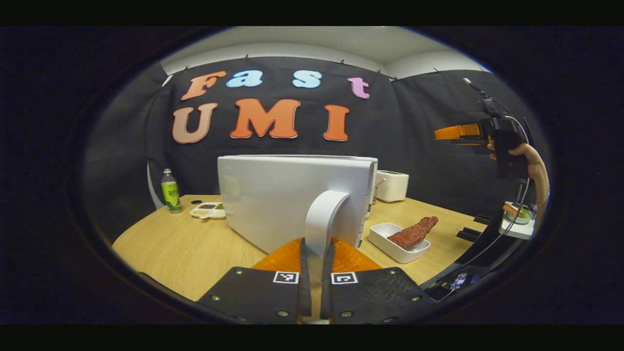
Of the door at (287, 195) and the food at (412, 233), the one farther from the camera is the food.
The white tray at (385, 241) appears at a camera distance of 0.289 m.
The depth of the surface at (353, 117) is 0.943 m.
The surface at (266, 77) lies at roughly 0.753 m from the camera.
